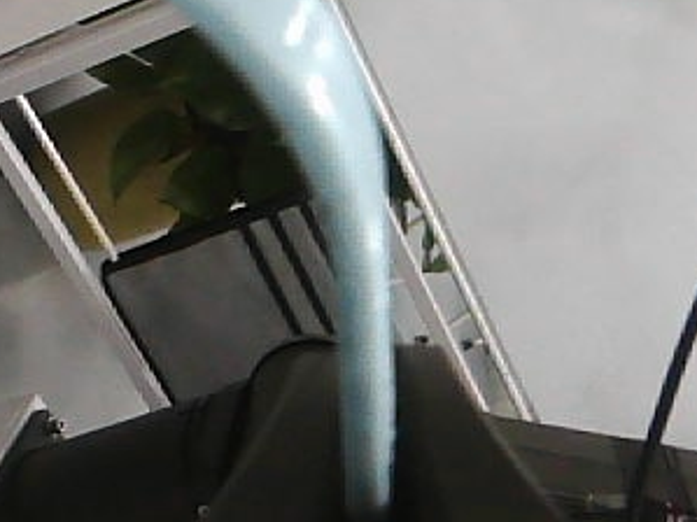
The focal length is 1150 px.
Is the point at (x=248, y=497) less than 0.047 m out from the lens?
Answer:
No
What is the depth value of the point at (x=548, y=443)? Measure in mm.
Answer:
The point at (x=548, y=443) lies at roughly 495 mm from the camera.
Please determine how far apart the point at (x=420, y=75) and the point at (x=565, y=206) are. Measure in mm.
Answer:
Taking depth into account, the point at (x=420, y=75) and the point at (x=565, y=206) are 206 mm apart.
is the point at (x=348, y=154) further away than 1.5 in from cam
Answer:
Yes
